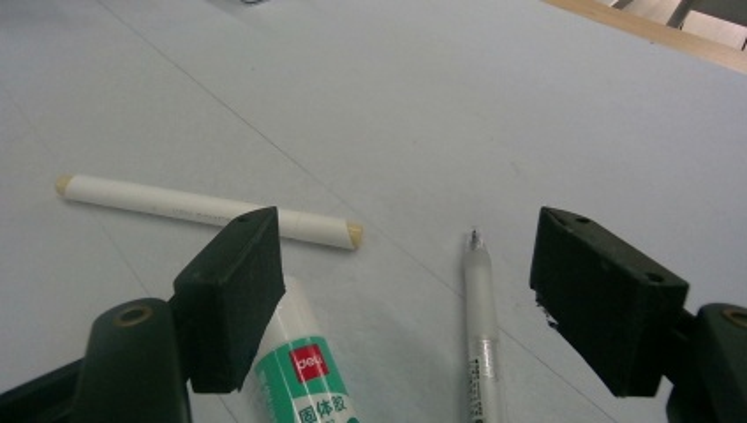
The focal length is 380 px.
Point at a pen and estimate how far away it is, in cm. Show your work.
Pixel: (483, 376)
Endpoints: (467, 327), (495, 325)
Size in pixels = √((495 - 467)² + (327 - 325)²) = 28 px
Real size ≈ 1.0 cm
Depth = focal length × real size / size in pixels = 380 × 1.0 / 28 = 13.6 cm
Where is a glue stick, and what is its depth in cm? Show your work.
Pixel: (296, 372)
Endpoints: (258, 376), (328, 347)
Size in pixels = √((328 - 258)² + (376 - 347)²) = 76 px
Real size ≈ 2.3 cm
Depth = focal length × real size / size in pixels = 380 × 2.3 / 76 = 11.5 cm
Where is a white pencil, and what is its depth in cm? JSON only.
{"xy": [303, 226], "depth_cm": 16.8}
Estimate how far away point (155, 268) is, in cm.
16.4
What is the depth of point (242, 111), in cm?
23.4
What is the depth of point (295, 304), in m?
0.132
